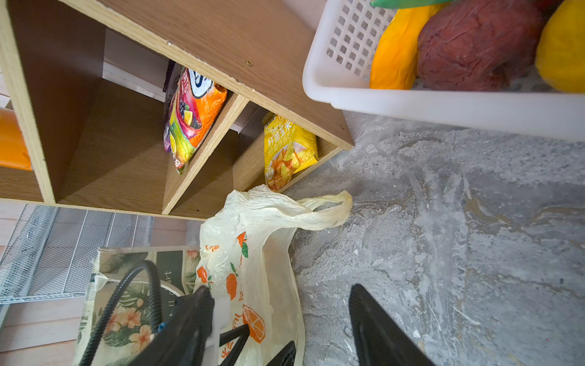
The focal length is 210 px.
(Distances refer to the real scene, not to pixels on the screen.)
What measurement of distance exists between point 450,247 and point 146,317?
509mm

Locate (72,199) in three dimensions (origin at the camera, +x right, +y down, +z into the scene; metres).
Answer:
(-0.315, 0.028, 0.314)

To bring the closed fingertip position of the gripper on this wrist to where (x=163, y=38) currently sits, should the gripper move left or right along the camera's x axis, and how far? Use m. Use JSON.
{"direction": "left", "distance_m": 0.077}

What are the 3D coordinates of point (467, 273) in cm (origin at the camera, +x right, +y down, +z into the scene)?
(16.0, 7.4, 17.2)

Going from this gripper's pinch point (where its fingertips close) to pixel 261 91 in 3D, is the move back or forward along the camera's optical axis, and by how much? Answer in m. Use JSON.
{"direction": "forward", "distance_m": 0.093}

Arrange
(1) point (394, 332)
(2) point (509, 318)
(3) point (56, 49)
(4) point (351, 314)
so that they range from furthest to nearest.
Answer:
(3) point (56, 49) > (2) point (509, 318) > (4) point (351, 314) > (1) point (394, 332)

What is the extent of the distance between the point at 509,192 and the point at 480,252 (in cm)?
5.0

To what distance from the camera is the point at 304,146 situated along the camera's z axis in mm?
293

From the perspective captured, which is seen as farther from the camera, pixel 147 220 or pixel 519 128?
pixel 147 220

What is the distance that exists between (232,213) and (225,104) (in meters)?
0.17

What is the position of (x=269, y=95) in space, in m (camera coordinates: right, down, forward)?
(-0.009, -0.075, 0.194)

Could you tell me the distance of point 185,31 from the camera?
15.7cm

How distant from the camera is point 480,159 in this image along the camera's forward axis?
180mm

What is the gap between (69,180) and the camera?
31.9 centimetres

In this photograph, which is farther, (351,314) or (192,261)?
(192,261)

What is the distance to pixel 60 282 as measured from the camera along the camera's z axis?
56.7cm

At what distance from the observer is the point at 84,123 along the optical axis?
0.36 metres

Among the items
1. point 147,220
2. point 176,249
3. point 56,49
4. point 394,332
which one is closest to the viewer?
point 394,332

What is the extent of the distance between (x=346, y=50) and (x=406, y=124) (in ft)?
0.34

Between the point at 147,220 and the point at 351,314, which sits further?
the point at 147,220

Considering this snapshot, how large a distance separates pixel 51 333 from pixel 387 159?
3.060ft

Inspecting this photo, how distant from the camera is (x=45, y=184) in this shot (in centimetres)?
25.6

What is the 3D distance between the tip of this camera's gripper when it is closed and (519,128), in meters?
0.13

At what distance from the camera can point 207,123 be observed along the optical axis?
0.22 meters

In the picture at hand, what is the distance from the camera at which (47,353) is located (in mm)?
552

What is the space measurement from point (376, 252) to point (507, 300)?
99 mm

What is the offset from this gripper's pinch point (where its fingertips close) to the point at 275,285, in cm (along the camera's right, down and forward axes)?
(-0.3, 9.3, 20.2)
